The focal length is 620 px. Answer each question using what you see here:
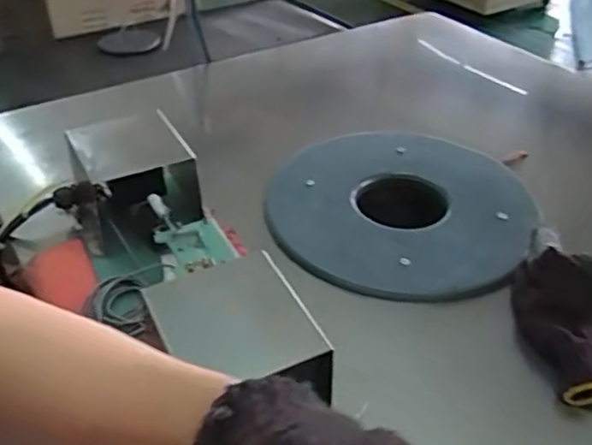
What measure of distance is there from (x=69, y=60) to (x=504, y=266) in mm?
1248

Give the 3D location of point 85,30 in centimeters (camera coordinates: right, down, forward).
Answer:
(-50.9, -46.5, 151.2)

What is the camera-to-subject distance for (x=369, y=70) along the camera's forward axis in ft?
4.230

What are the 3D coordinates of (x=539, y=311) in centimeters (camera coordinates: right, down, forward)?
(22.5, 8.3, 57.7)

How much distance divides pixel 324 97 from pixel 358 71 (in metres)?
0.097

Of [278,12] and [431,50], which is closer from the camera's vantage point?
[431,50]

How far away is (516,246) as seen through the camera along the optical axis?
65.5cm

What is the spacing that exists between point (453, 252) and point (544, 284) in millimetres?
98

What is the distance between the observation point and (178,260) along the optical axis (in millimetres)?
603

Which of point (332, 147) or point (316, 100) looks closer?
point (332, 147)

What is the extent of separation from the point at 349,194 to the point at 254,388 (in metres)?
0.484

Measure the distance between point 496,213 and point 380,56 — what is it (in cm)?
63.5

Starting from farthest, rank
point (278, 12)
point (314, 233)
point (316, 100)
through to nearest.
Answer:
point (278, 12), point (316, 100), point (314, 233)

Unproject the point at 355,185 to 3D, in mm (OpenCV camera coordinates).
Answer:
(73, -45, 761)

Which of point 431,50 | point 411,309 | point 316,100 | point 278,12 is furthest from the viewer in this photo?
point 278,12

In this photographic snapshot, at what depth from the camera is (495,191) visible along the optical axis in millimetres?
746

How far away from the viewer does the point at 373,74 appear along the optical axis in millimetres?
1290

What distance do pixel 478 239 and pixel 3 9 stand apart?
4.436 ft

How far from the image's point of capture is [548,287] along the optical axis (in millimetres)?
587

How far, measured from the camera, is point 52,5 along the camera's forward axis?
148.4cm

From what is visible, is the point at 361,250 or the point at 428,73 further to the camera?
the point at 428,73

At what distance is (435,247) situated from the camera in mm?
665

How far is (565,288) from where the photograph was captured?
0.580 m
